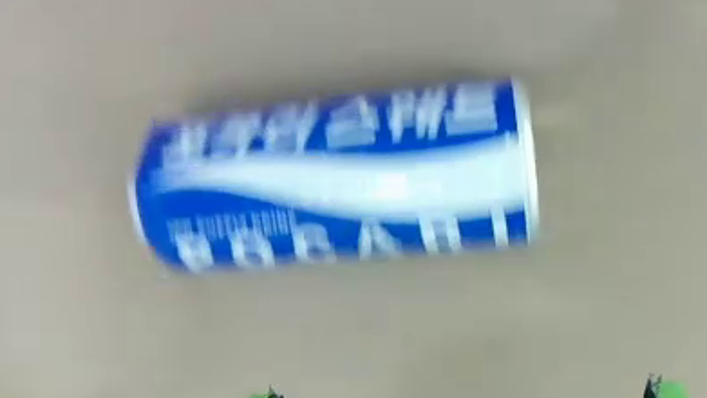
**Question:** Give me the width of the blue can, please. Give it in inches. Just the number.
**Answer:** 2

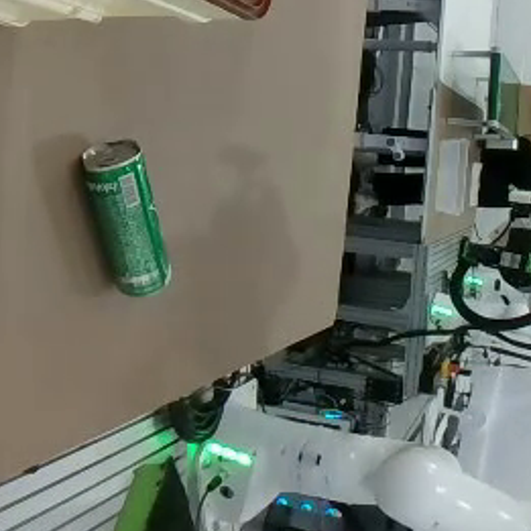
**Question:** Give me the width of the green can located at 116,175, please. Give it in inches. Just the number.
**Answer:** 2

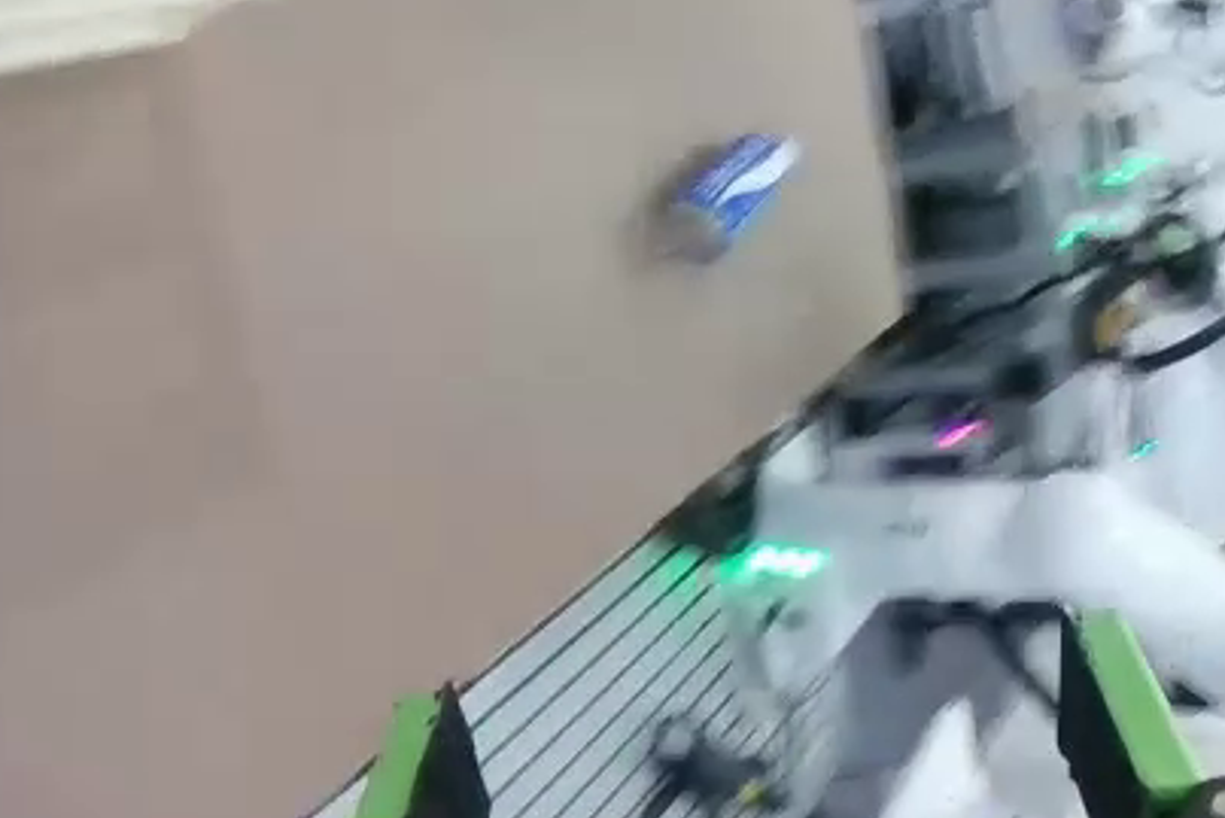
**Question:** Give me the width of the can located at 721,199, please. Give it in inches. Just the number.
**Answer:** 2

